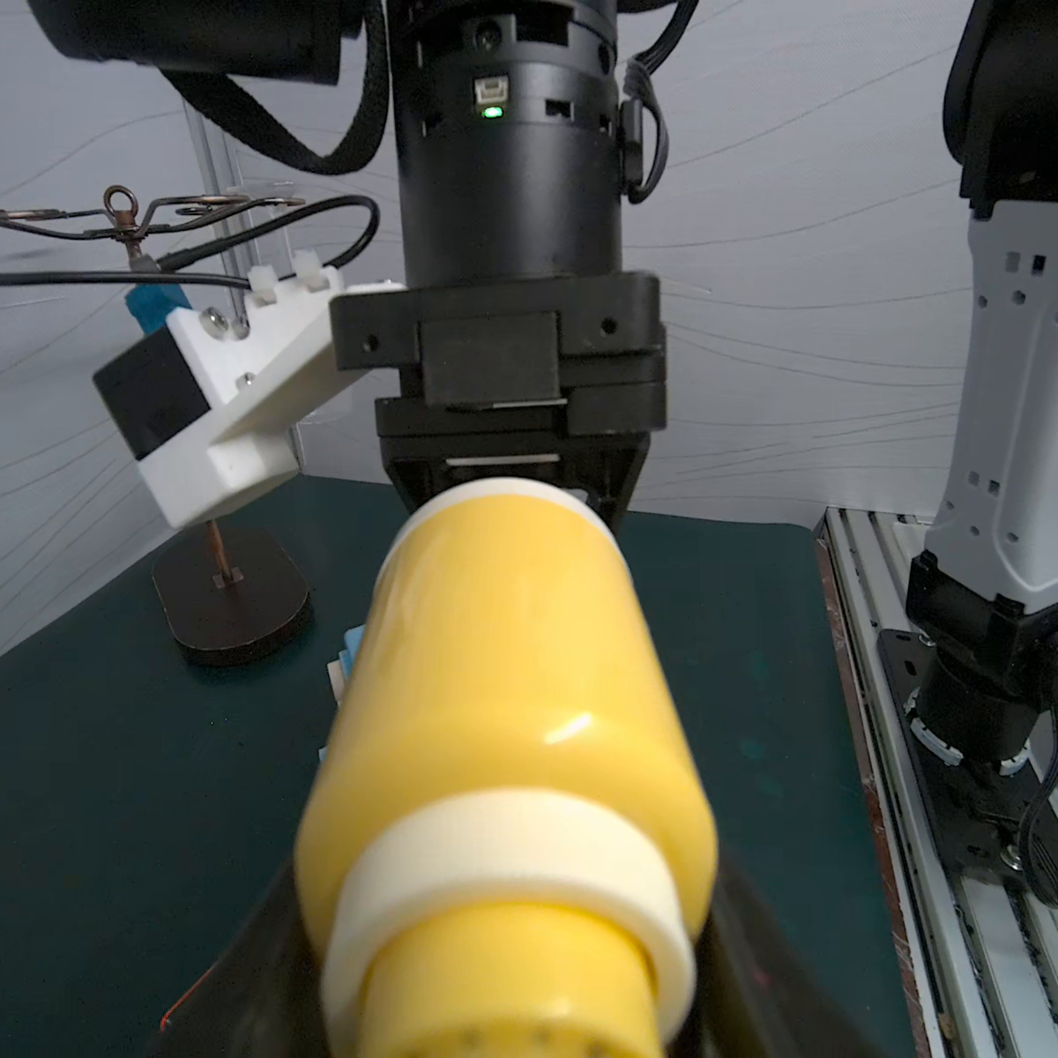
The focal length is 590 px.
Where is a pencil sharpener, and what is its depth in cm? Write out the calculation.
Location: (507, 713)
Opposite edges: (321, 768), (695, 768)
Apparent size = 695 - 321 = 374 px
Actual size ≈ 4.2 cm
Depth = focal length · actual size / apparent size = 590 · 4.2 / 374 = 6.6 cm
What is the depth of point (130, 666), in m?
0.51
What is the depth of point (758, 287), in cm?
59.9
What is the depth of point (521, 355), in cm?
10.7
